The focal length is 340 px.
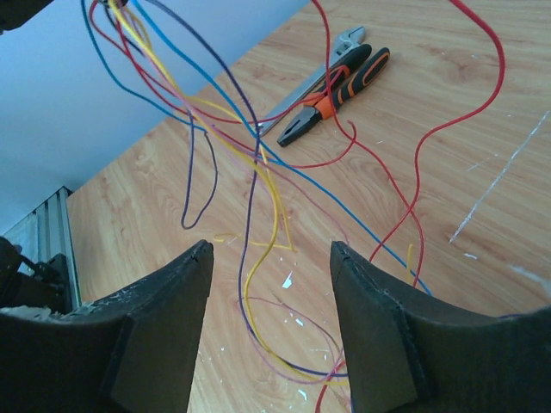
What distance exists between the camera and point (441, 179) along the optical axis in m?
0.321

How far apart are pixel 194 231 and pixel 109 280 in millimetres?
135

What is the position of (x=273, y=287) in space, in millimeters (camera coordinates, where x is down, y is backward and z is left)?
(82, -329, 0)

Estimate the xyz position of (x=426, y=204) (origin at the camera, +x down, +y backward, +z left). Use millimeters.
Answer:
(0, -312, -144)

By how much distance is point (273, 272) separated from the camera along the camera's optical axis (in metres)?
0.340

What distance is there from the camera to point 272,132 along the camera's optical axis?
1.588 feet

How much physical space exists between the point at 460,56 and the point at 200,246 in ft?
1.412

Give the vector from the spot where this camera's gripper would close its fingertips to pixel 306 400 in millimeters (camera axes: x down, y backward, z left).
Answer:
(132, -108, -32)

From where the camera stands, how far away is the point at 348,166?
0.382 meters

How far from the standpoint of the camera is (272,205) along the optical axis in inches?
15.63

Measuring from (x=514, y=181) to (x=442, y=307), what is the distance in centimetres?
27.5

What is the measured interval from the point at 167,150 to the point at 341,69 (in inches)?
12.57

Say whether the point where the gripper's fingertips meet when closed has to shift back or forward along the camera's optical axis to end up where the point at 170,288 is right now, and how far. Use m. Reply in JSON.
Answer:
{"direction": "back", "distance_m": 0.058}

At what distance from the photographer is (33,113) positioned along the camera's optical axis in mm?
586

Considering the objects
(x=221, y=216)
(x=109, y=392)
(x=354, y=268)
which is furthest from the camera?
(x=221, y=216)

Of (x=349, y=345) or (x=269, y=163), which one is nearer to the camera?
(x=349, y=345)

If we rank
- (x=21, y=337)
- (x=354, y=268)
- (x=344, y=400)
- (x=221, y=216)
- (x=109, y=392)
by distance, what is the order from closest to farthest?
(x=21, y=337)
(x=109, y=392)
(x=354, y=268)
(x=344, y=400)
(x=221, y=216)

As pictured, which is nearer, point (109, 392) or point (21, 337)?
point (21, 337)

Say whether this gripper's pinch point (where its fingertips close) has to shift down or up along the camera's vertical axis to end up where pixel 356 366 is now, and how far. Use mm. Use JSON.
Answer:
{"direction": "down", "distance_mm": 31}

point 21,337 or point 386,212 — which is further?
point 386,212

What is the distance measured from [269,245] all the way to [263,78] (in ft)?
1.159

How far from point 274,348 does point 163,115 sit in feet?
1.811

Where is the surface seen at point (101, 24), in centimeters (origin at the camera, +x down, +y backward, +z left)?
(-31.1, -57.3, 29.7)

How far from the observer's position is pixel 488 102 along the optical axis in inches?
13.34

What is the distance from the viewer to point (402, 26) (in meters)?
0.503

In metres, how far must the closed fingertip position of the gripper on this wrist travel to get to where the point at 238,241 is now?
0.241

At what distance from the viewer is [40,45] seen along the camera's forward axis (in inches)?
21.49
